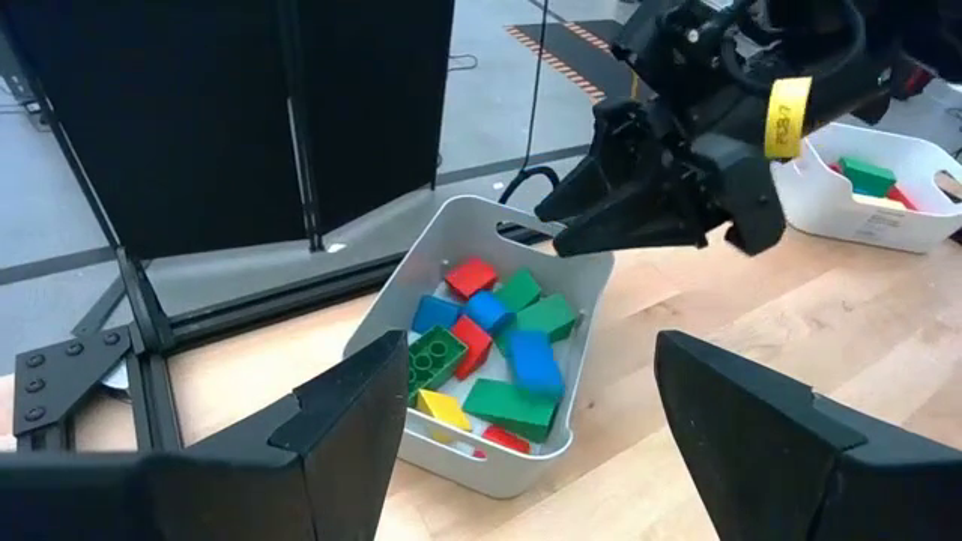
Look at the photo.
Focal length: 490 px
Query: Which way and how far, on each of its three axes, should the hand travel to reach the bin at x=496, y=466? Use centimetres. No need to be exact. Just the number. Use signs: + is right and up and forward.
Result: (0, -14, 13)
